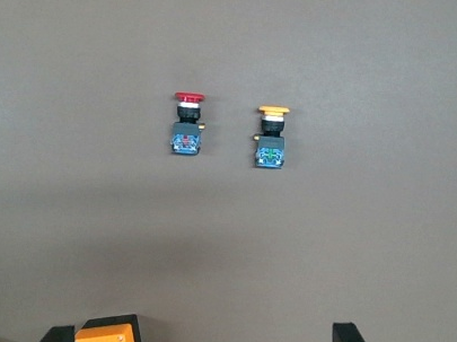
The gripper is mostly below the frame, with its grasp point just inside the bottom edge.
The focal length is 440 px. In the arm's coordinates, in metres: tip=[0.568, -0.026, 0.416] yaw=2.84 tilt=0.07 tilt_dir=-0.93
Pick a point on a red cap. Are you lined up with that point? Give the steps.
Red cap: at (186, 97)
Spot straight below the gripper: (239, 194)
Offset right in the image ≈ -0.064 m
Offset up in the image ≈ 0.125 m
Image right, in the arm's axes = (cos(yaw), sin(yaw)) = (cos(2.84), sin(2.84)) = (-0.955, 0.297)
Image up, in the arm's axes = (-sin(yaw), cos(yaw)) = (-0.297, -0.955)
Move = offset right · image right + offset up · image up = -0.064 · (-0.955, 0.297) + 0.125 · (-0.297, -0.955) = (0.024, -0.138) m
New position = tip + move = (0.568, -0.026) + (0.024, -0.138) = (0.592, -0.164) m
Distance to move = √(0.024² + (-0.138)²) = 0.140 m
Lined up (within 0.02 m)? 0.140 ≥ 0.02, so no
